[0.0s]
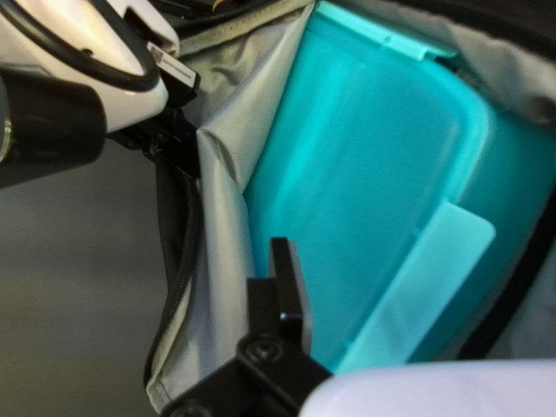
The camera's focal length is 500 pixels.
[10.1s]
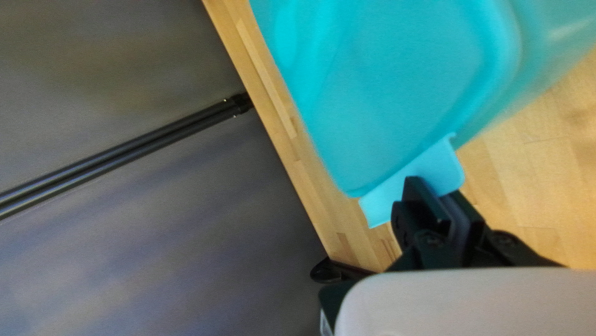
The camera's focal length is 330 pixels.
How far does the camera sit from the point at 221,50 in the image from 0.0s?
12.3 inches
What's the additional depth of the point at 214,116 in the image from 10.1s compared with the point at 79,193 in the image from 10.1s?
4.1 inches
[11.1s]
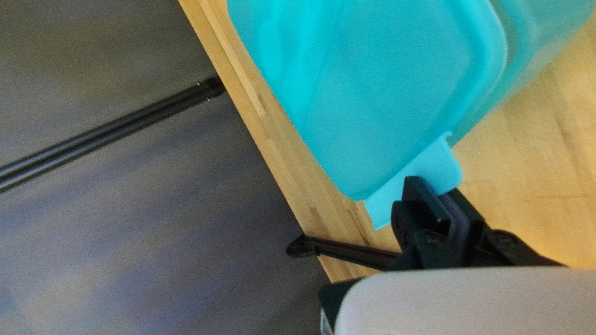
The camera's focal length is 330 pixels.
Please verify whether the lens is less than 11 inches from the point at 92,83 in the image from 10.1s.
no
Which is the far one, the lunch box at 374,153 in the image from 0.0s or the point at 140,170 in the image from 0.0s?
the point at 140,170 in the image from 0.0s
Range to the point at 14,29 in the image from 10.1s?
22.9 inches
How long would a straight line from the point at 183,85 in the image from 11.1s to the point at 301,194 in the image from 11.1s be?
14.7 inches
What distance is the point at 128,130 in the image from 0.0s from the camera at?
11.5 inches
